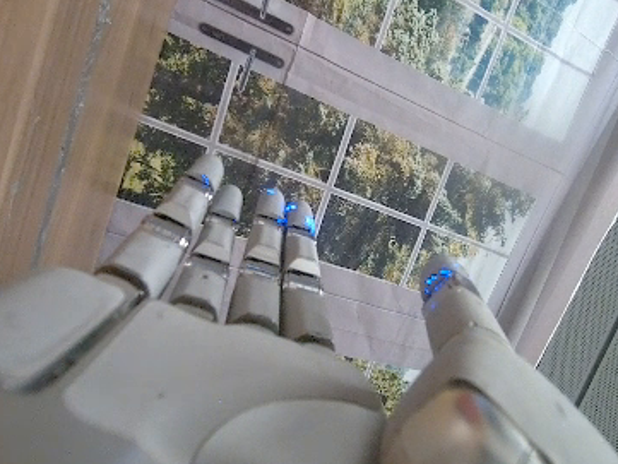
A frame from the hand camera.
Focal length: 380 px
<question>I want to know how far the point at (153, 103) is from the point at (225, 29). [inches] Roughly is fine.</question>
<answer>6 in</answer>
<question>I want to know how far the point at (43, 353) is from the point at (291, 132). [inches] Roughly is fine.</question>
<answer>22 in</answer>
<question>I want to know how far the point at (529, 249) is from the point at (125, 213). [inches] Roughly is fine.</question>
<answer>29 in</answer>
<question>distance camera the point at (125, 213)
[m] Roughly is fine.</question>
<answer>0.57 m</answer>
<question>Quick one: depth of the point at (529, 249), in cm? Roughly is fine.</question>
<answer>75 cm</answer>
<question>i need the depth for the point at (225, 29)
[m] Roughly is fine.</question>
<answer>0.55 m</answer>
